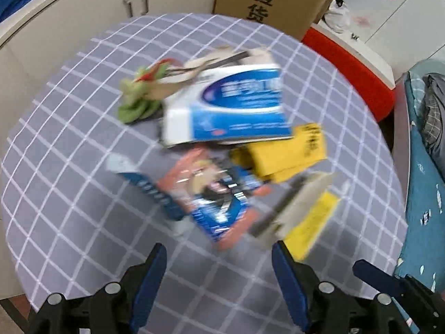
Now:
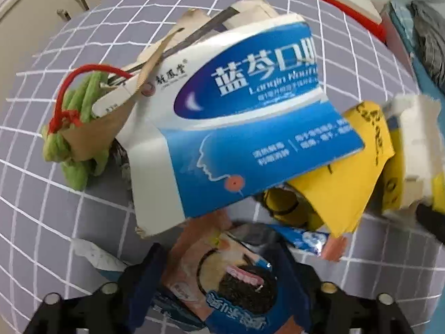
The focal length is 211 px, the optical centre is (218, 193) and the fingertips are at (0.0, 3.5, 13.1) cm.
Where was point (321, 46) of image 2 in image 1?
[302, 88]
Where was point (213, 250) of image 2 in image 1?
[200, 170]
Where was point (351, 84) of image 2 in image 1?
[315, 117]
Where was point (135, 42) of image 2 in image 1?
[185, 52]
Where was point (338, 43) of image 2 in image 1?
[319, 89]
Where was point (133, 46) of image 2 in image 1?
[183, 54]
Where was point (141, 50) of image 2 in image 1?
[188, 59]
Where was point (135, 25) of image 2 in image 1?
[187, 41]
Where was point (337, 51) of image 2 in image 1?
[314, 94]
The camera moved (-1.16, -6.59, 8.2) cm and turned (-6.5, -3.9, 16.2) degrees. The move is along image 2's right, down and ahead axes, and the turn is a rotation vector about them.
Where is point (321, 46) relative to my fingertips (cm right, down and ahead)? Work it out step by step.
In image 1: (302, 88)
Lens distortion: too large to triangulate
Depth by eye ≈ 14.9 cm
Right of the camera ≈ 10.0 cm
Down from the camera ≈ -14.1 cm
From the fingertips = (right, down, depth) − fingertips = (10.0, -14.1, 14.9) − (0.0, 3.5, 13.1) = (10.0, -17.6, 1.8) cm
Between the fingers? no
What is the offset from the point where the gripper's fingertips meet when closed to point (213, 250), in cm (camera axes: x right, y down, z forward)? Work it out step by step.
In image 1: (200, 170)
Lens distortion: small
Corrected for the turn = (200, 170) rotated by (6.5, 3.9, -16.2) degrees = (205, 150)
Parallax in y = 150 − 250 = -100 px
Pixels from centre = 150 − 193 = -43 px
Depth = (focal length × move down − pixels from centre × move ahead) ÷ parallax = (211 × (-6.59) − (-43) × 8.2) ÷ (-100) = (-1390.49 − (-352.6)) ÷ (-100) = -1037.89 ÷ (-100) = 10.4 cm
Right of the camera = (x − centre x) × depth ÷ focal length = (213 − 218) × 10.4 ÷ 211 = -0.2 cm
Down from the camera = (y − centre y) × depth ÷ focal length = (250 − 193) × 10.4 ÷ 211 = 2.8 cm
From the fingertips = (right, down, depth) − fingertips = (-0.2, 2.8, 10.4) − (0.0, 3.5, 13.1) = (-0.2, -0.7, -2.7) cm
Between the fingers? maybe
